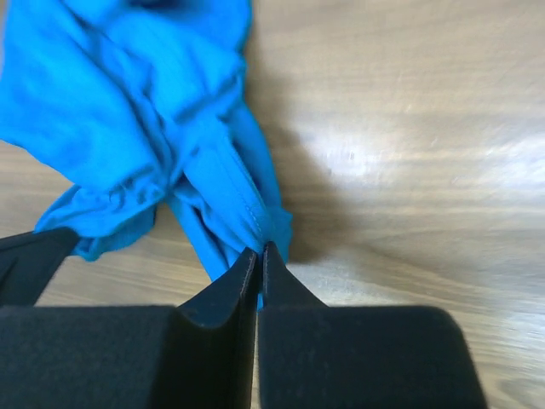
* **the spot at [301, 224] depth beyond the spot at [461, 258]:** 0.038 m
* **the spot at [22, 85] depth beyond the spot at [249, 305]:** 0.102 m
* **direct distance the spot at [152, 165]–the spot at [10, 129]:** 0.088 m
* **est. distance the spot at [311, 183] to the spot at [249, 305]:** 0.129 m
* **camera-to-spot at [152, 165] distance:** 0.192 m
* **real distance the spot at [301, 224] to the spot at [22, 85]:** 0.187 m
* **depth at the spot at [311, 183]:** 0.212 m
